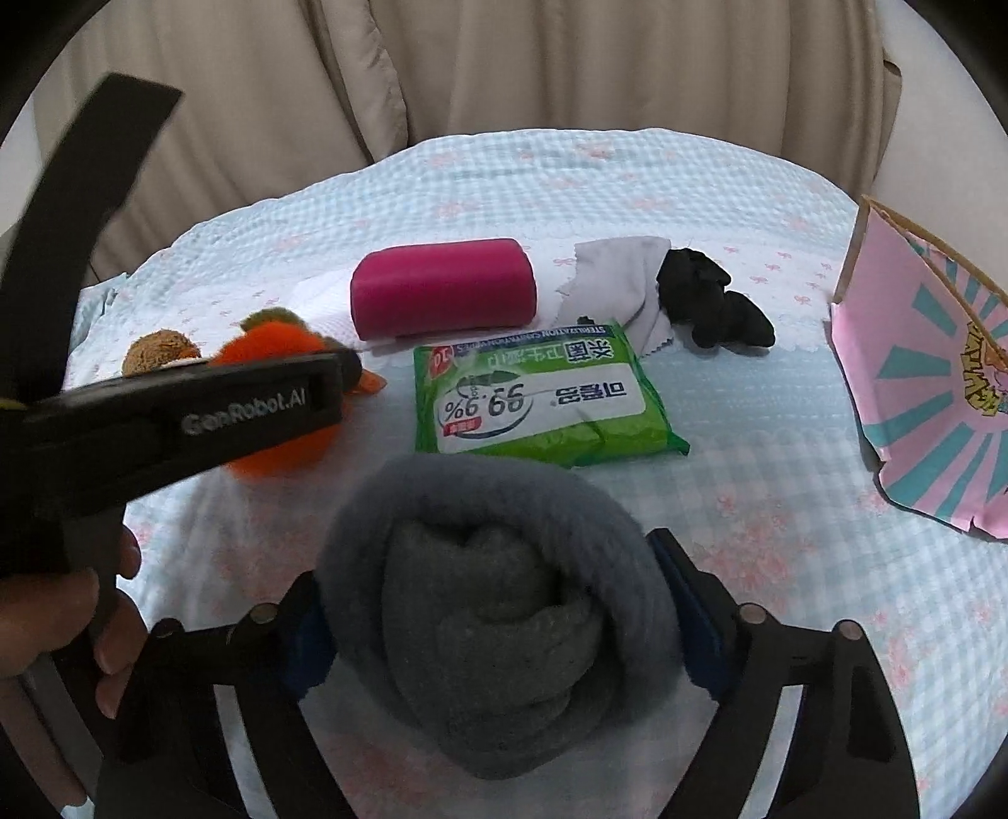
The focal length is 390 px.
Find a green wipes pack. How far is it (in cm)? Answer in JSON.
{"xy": [536, 397], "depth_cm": 16.3}
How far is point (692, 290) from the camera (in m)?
0.194
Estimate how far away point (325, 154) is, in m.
0.505
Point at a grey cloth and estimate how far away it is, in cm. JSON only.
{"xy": [624, 277], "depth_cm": 23.3}
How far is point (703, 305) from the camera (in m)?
0.189
